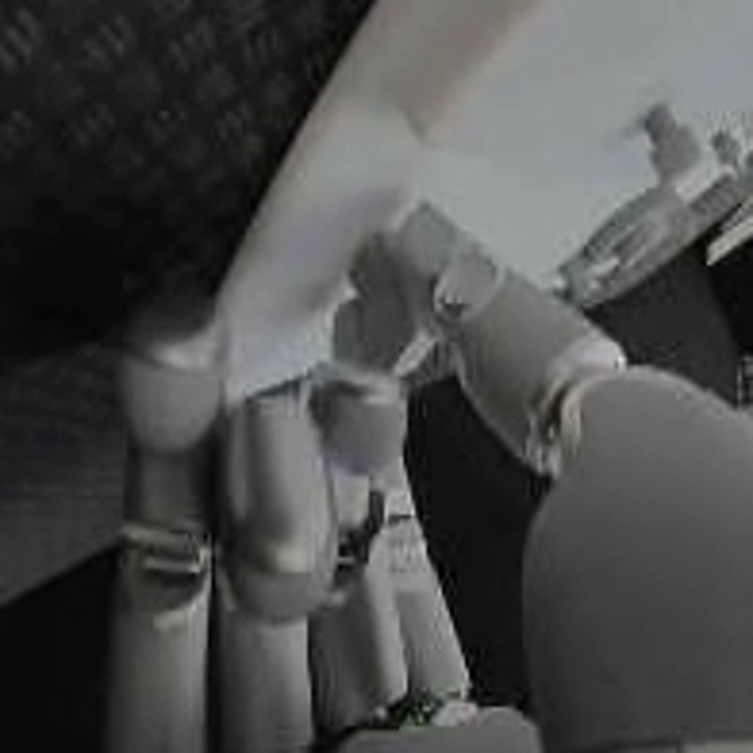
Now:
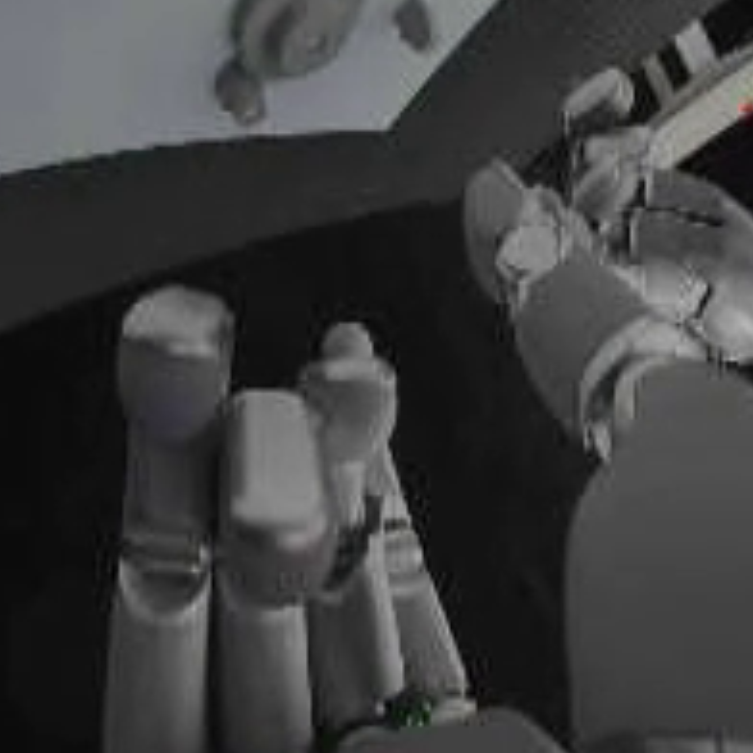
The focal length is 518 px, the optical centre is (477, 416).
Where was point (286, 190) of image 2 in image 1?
hidden
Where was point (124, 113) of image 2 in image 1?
hidden
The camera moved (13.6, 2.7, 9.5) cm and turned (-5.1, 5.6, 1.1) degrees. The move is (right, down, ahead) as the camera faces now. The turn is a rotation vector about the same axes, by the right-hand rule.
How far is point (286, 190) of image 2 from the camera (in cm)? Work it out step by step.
Match in image 1: hidden, so can't triangulate
Estimated depth ≈ 35.1 cm
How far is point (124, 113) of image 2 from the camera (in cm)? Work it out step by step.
Match in image 1: hidden, so can't triangulate
Estimated depth ≈ 17.4 cm
